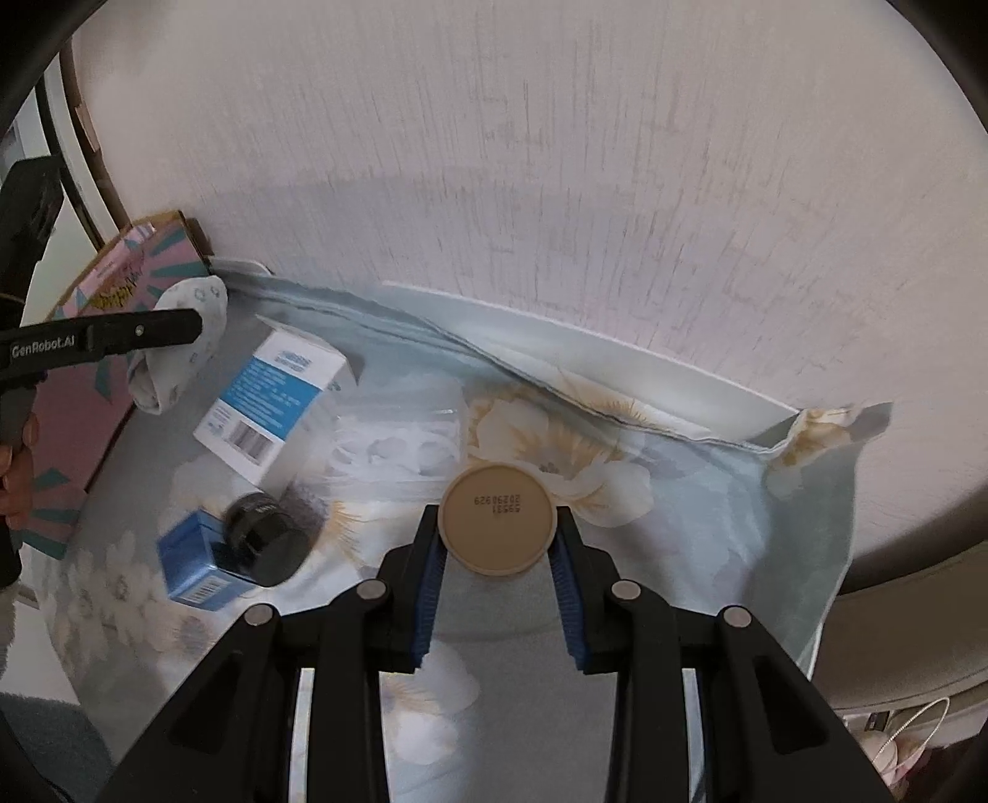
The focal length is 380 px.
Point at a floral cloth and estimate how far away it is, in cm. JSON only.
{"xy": [711, 525], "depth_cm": 18.4}
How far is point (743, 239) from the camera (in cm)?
10.5
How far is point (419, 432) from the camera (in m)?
0.215
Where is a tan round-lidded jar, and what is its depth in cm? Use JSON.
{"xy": [496, 519], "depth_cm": 10.0}
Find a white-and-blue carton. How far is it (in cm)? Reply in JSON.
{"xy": [278, 402], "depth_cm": 19.9}
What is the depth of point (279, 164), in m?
0.163
